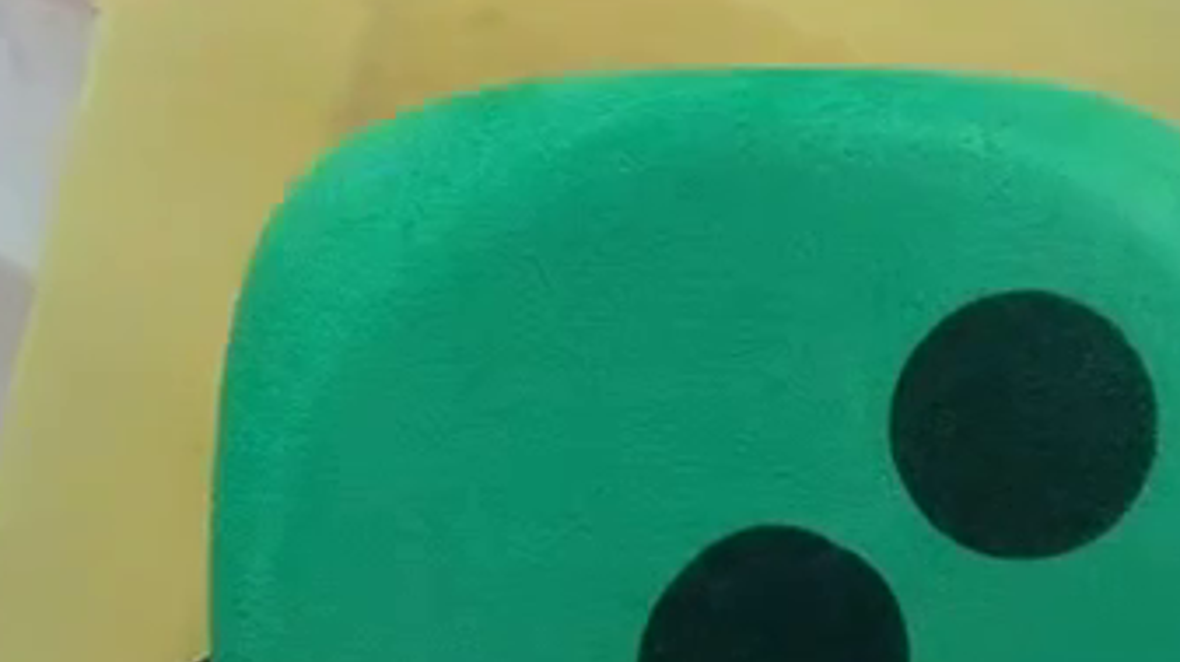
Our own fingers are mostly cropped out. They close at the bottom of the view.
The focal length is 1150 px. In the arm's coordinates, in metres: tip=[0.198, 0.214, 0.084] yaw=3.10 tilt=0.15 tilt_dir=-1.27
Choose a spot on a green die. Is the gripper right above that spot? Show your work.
Green die: pixel (761, 597)
Going straight down, the gripper lands at: (782, 656)
Error right in the image ≈ -0.003 m
Error up in the image ≈ 0.017 m
Image right, in the arm's axes = (cos(yaw), sin(yaw)) = (cos(3.10), sin(3.10)) = (-0.999, 0.042)
Image up, in the arm's axes = (-sin(yaw), cos(yaw)) = (-0.042, -0.999)
Move = error right × image right + error up × image up = -0.003 × (-0.999, 0.042) + 0.017 × (-0.042, -0.999) = (0.002, -0.017) m
Target = tip + move = (0.198, 0.214) + (0.002, -0.017) = (0.200, 0.197) m
Length of the move = √(0.002² + (-0.017)²) = 0.017 m
Lined up (within 0.02 m)? 0.017 < 0.02, so yes
